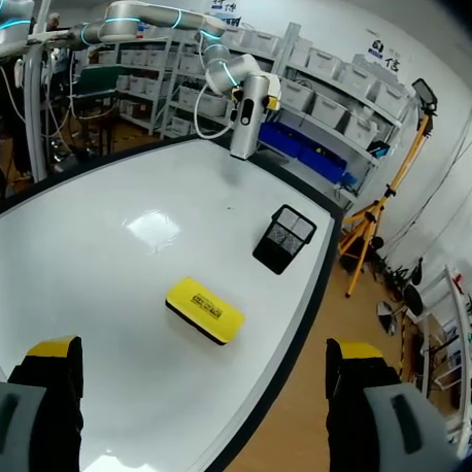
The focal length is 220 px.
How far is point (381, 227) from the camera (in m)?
1.827
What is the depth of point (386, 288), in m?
1.738
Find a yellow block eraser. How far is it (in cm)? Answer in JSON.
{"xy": [215, 318], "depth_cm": 28.4}
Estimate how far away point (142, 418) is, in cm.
19.1
